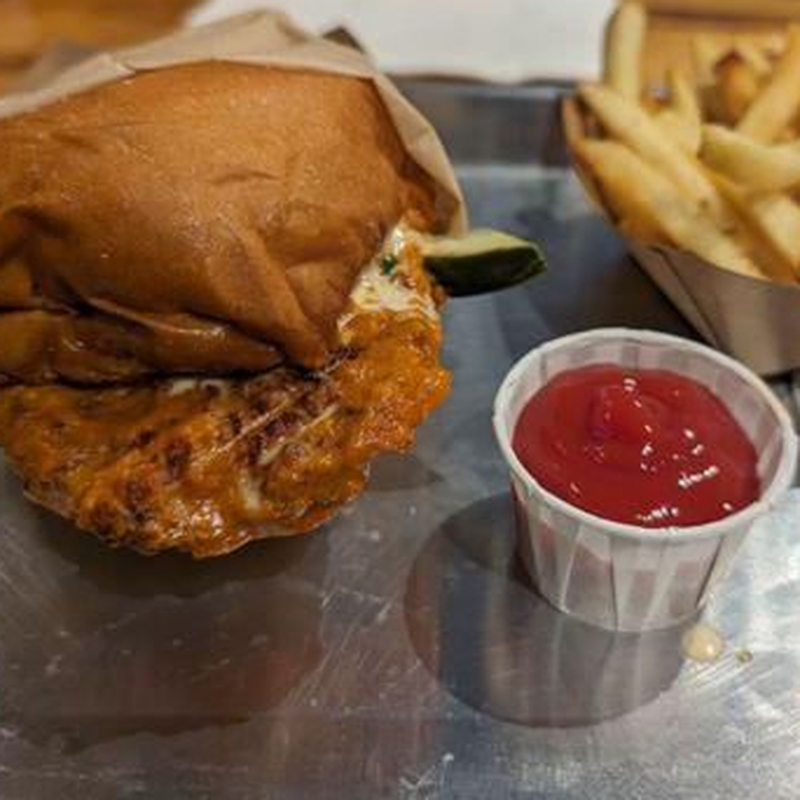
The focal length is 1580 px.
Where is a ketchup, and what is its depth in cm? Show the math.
Location: (637, 447)
Endpoints: (518, 419), (756, 476)
Size in pixels = √((756 - 518)² + (476 - 419)²) = 245 px
Actual size ≈ 5.0 cm
Distance from the camera = focal length × actual size / size in pixels = 1580 × 5.0 / 245 = 32.2 cm
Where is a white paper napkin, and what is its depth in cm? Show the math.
Location: (436, 19)
Endpoints: (197, 5), (600, 38)
Size in pixels = √((600 - 197)² + (38 - 5)²) = 404 px
Actual size ≈ 14.4 cm
Distance from the camera = focal length × actual size / size in pixels = 1580 × 14.4 / 404 = 56.3 cm
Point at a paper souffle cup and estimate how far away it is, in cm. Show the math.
Location: (625, 550)
Endpoints: (595, 623), (684, 340)
Size in pixels = √((684 - 595)² + (623 - 340)²) = 297 px
Actual size ≈ 6.1 cm
Distance from the camera = focal length × actual size / size in pixels = 1580 × 6.1 / 297 = 32.5 cm
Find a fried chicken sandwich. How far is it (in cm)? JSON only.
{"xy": [183, 295], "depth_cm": 31.3}
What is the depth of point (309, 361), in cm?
32.2
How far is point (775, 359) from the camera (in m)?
0.379
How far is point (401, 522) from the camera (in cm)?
35.1
